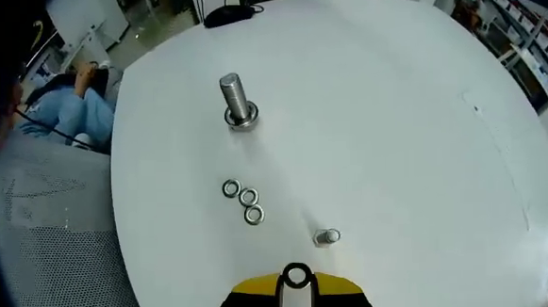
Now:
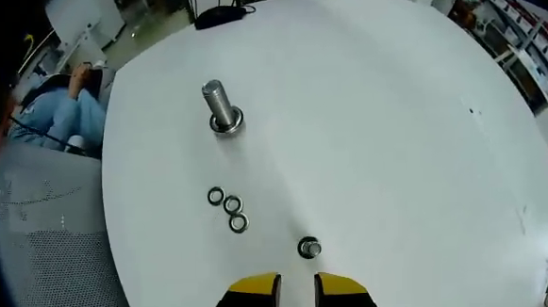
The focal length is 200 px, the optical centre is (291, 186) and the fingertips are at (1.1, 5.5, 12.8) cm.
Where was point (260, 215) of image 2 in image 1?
[276, 207]
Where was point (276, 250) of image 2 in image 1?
[291, 241]
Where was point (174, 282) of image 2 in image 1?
[185, 277]
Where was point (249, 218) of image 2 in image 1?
[264, 210]
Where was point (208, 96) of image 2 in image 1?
[226, 89]
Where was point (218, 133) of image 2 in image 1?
[233, 126]
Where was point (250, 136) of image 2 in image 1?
[265, 130]
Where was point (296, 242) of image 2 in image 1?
[311, 233]
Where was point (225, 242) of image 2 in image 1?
[240, 234]
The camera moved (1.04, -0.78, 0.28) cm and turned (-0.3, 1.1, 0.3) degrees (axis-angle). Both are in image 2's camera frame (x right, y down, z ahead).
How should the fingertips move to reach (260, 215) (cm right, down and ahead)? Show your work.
In image 1: (276, 207)
Lens distortion: small
Corrected for the turn = (276, 207) rotated by (0.3, -1.1, -0.3) degrees = (272, 206)
Shift in x = 272 - 260 = 12 px
Pixels from centre = 272 - 291 = -19 px
Depth = (focal length * move right - pixels from centre * move ahead) / shift = (200 * 1.04 - (-19) * 0.28) / 12 = (208 - (-5.32)) / 12 = 213.32 / 12 = 17.8 cm
Right of the camera = (x - centre x) * depth / focal length = (260 - 291) * 17.8 / 200 = -2.8 cm
Down from the camera = (y - centre y) * depth / focal length = (215 - 186) * 17.8 / 200 = 2.6 cm
From the fingertips = (right, down, depth) - fingertips = (-2.8, 2.6, 17.8) - (1.1, 5.5, 12.8) = (-3.9, -2.9, 5.0) cm
Would closing now pinch that exact spot? no
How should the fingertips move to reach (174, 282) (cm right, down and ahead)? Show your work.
In image 1: (185, 277)
Lens distortion: too large to triangulate
Depth by eye ≈ 15.8 cm
Right of the camera ≈ -11.9 cm
Down from the camera ≈ 9.8 cm
From the fingertips = (right, down, depth) - fingertips = (-11.9, 9.8, 15.8) - (1.1, 5.5, 12.8) = (-13.0, 4.3, 3.0) cm
Would closing now pinch that exact spot? no
